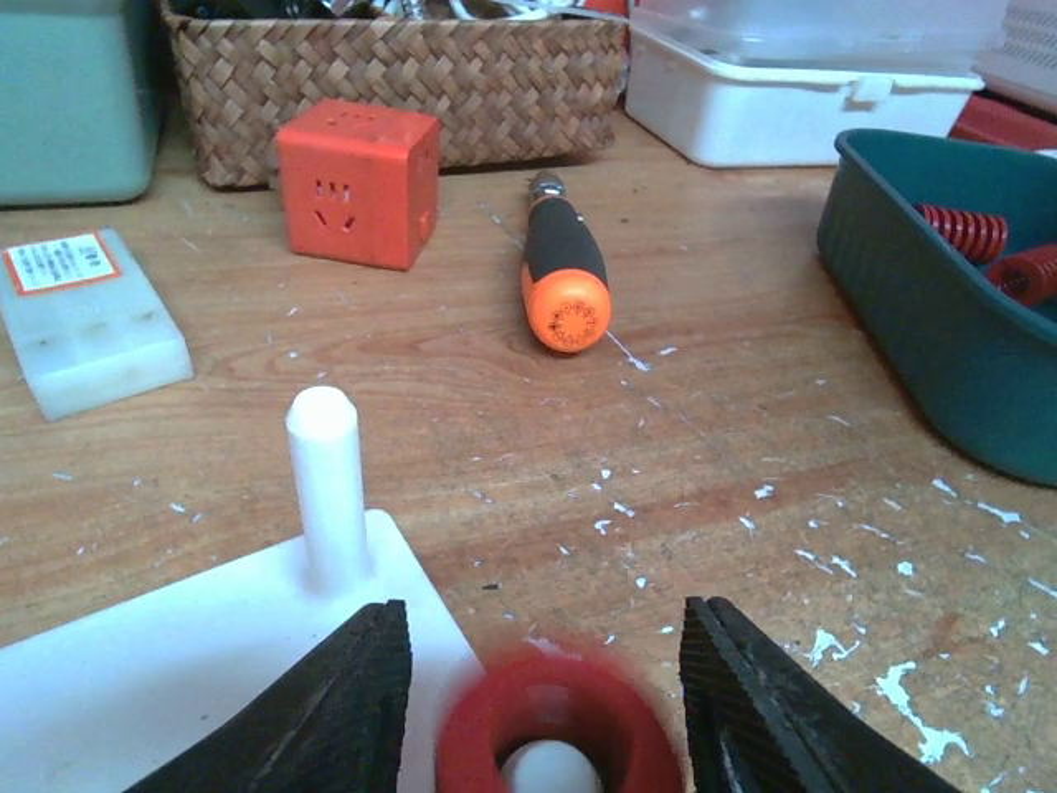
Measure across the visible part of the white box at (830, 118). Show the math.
True size ≈ 26.7 cm
Edges: (627, 89), (941, 135)
Size in pixels = √((941 - 627)² + (135 - 89)²) = 317 px
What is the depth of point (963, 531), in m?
0.222
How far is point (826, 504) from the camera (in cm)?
22.5
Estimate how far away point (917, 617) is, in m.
0.192
